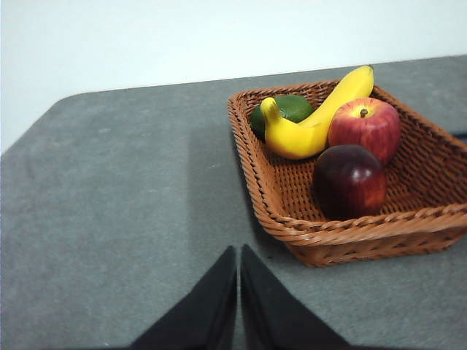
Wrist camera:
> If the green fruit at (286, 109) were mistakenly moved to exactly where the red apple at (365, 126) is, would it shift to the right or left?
Right
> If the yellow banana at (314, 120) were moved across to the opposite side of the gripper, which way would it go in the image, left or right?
Left
